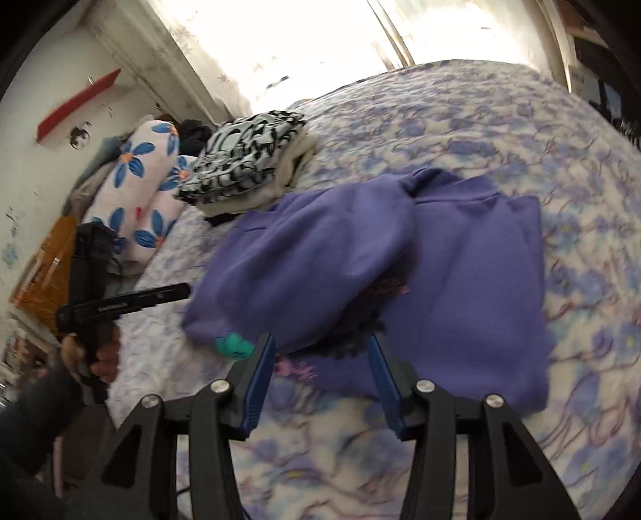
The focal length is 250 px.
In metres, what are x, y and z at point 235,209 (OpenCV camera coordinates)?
(-0.207, -0.161, 0.553)

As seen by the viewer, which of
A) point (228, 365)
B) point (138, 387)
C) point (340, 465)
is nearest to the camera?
point (340, 465)

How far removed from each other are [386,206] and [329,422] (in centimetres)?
21.9

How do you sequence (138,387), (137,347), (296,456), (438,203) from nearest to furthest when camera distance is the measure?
(296,456) → (438,203) → (138,387) → (137,347)

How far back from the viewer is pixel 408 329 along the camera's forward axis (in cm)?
20.1

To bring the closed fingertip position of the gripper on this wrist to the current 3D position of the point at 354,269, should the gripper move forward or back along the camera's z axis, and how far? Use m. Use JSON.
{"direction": "forward", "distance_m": 0.072}

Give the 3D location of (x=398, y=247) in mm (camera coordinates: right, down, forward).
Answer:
(67, -25, 205)

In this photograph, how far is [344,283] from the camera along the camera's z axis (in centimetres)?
19.8

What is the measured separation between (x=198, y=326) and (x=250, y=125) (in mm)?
507

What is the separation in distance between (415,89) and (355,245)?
71.2cm

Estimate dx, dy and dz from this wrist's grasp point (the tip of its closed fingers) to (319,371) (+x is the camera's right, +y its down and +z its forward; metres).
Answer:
(-0.003, 0.054, 0.091)

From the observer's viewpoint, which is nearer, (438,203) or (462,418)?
(462,418)

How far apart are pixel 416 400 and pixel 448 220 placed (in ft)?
0.727

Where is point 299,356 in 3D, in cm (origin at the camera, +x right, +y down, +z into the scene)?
(-2.1, 8.0, 23.3)

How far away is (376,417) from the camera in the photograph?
0.185 metres

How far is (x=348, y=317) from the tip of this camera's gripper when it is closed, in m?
0.102

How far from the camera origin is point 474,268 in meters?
0.210

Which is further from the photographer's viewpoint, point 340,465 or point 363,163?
point 363,163

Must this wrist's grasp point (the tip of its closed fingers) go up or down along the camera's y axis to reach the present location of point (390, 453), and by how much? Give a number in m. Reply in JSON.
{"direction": "down", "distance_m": 0.111}

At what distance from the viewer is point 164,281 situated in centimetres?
59.6

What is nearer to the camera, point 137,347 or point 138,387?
point 138,387

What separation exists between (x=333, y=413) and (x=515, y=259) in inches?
9.08

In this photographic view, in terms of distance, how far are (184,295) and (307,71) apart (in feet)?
4.401

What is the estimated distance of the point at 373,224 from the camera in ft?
0.742

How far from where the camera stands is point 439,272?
0.696 feet

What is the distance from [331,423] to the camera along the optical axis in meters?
0.199

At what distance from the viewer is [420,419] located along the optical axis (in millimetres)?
65
